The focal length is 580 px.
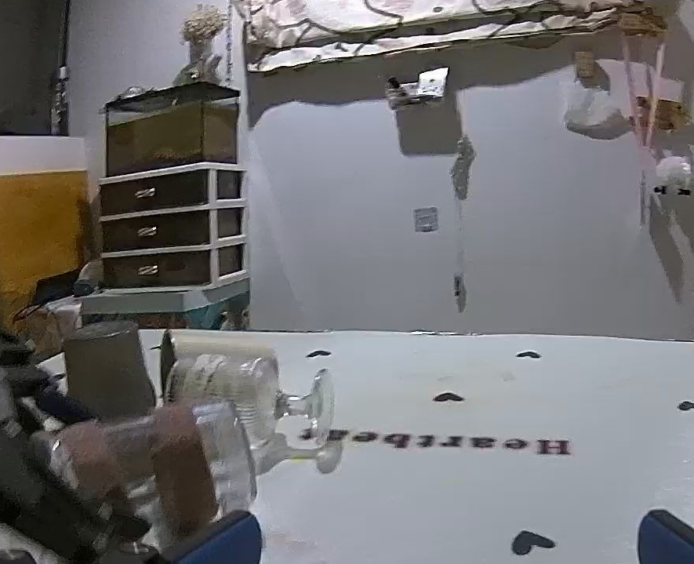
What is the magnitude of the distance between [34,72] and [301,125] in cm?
88.1

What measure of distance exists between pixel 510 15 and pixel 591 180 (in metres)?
0.429

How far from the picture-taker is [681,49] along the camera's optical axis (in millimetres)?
1109

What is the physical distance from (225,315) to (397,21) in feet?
2.651

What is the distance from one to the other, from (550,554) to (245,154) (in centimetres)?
135.5

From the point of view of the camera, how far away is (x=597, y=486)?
1.123ft

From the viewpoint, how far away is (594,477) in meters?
0.355

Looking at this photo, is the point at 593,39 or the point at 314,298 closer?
the point at 593,39

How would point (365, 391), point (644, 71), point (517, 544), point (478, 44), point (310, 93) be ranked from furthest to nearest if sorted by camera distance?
point (310, 93)
point (478, 44)
point (644, 71)
point (365, 391)
point (517, 544)

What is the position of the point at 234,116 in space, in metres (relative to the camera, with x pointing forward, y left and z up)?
(1.453, 0.298, 0.428)

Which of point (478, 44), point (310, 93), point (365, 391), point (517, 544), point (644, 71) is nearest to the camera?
point (517, 544)

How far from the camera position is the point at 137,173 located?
134.2 centimetres

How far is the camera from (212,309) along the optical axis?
53.04 inches

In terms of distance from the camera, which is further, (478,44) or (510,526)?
(478,44)

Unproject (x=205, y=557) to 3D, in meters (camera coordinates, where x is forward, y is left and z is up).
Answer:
(0.102, 0.029, -0.052)

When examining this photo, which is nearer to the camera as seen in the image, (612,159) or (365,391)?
(365,391)

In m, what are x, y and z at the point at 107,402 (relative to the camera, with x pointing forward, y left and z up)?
(0.387, 0.173, -0.079)

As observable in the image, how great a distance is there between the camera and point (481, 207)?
4.355 ft

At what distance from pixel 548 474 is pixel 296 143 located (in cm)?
120.7

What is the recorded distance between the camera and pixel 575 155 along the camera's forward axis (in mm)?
1236

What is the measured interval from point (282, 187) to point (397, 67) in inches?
16.20

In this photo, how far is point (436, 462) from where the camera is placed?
40.4 centimetres

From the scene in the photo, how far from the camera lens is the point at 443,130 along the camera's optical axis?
1.327 metres
